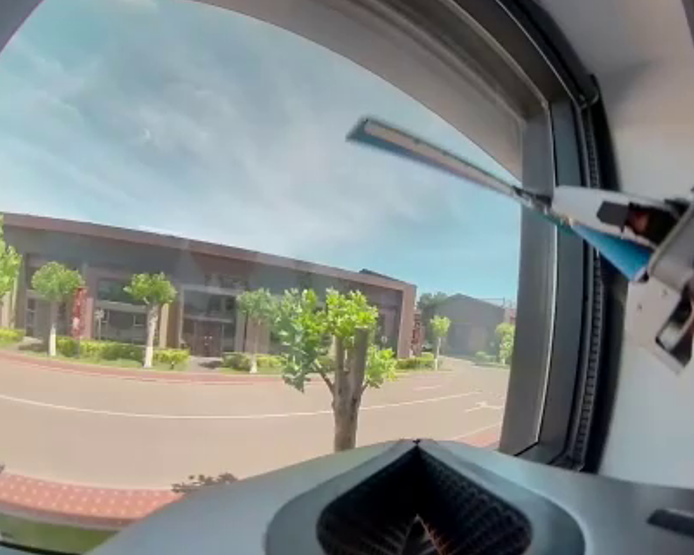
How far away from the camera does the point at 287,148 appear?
1.203 ft

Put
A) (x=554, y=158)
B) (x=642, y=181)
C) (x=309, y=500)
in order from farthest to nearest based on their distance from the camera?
1. (x=554, y=158)
2. (x=642, y=181)
3. (x=309, y=500)

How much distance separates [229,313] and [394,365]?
0.25 metres

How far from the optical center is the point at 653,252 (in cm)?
10.4

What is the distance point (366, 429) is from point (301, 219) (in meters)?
0.33

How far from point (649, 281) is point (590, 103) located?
1.739ft

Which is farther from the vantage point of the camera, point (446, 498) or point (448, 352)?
point (448, 352)

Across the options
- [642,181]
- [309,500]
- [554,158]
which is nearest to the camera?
[309,500]

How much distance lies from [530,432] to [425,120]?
64.0cm

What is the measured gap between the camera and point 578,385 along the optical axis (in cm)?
31.9

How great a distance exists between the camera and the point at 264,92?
0.35 metres

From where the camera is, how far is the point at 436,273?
42.1 centimetres

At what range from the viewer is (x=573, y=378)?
32.2 cm

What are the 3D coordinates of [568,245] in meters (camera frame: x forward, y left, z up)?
(0.370, -0.393, 0.072)

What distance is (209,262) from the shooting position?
0.33 meters

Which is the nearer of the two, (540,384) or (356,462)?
(356,462)

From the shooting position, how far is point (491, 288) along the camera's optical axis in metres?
0.45

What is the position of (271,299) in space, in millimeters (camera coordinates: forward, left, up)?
(349, 99, -27)

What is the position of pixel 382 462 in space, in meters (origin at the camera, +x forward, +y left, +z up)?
(0.078, -0.010, -0.064)

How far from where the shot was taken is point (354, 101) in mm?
394

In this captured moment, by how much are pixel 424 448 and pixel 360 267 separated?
1.021 ft

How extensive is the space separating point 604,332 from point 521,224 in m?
0.28

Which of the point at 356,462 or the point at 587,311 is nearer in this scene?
the point at 356,462
